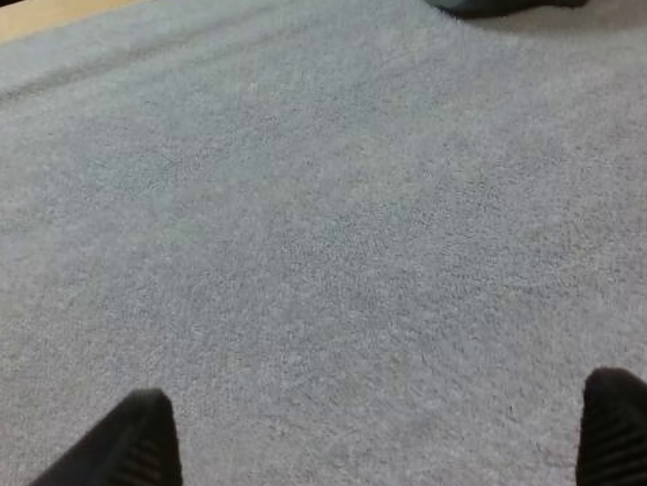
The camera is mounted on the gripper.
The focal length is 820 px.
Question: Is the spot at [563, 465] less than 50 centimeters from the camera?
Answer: yes

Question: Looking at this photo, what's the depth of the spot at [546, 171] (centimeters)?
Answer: 46.2 centimeters from the camera.

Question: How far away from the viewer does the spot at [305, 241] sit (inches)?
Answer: Roughly 17.6 inches from the viewpoint.

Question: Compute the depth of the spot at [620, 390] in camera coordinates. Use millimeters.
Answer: About 95 millimeters.

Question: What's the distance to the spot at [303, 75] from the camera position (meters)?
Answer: About 0.553 meters.

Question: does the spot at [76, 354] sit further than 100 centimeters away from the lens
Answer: no

